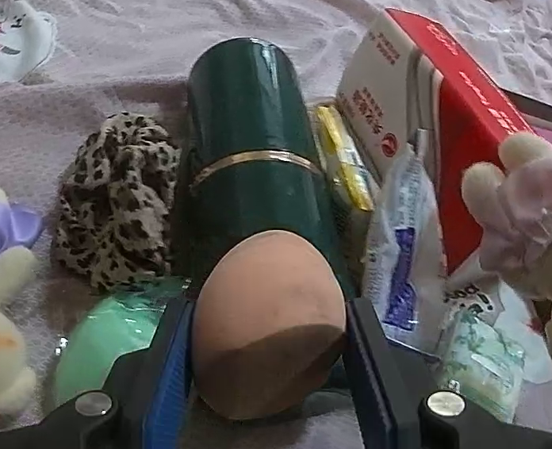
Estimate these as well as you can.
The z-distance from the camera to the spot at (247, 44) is 257 millimetres.
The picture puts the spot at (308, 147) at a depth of 224 millimetres.
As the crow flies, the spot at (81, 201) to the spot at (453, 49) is 262 millimetres.
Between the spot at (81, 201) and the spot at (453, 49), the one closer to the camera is the spot at (81, 201).
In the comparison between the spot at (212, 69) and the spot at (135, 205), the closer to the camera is the spot at (135, 205).
